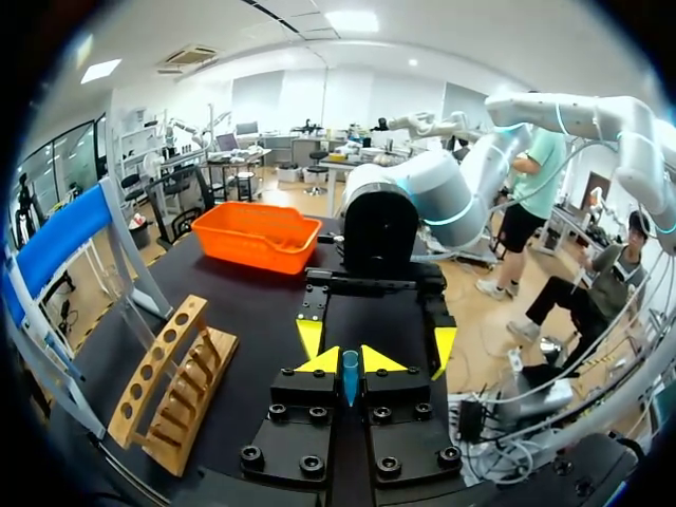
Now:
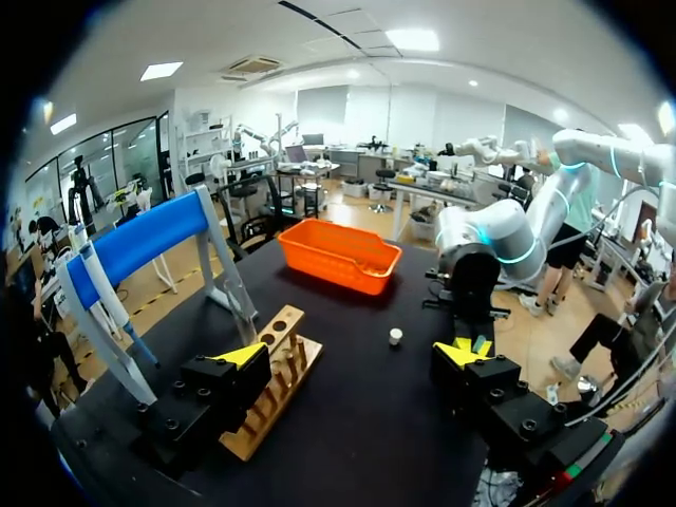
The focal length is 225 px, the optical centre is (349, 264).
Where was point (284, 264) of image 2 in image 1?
[201, 253]
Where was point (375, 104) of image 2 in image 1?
[311, 88]
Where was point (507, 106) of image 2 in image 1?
[447, 84]
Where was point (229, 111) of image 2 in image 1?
[164, 106]
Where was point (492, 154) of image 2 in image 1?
[428, 126]
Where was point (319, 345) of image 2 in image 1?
[233, 337]
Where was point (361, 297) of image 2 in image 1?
[280, 278]
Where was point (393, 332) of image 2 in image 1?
hidden
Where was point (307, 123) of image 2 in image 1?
[243, 112]
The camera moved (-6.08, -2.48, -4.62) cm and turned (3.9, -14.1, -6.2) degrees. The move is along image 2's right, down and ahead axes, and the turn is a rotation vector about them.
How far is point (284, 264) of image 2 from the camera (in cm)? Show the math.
Same point in image 1: (201, 253)
Lens distortion: too large to triangulate
Depth ≈ 60.3 cm
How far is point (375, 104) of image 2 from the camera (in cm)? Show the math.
Same point in image 1: (311, 88)
Lens distortion: too large to triangulate
Depth ≈ 421.0 cm
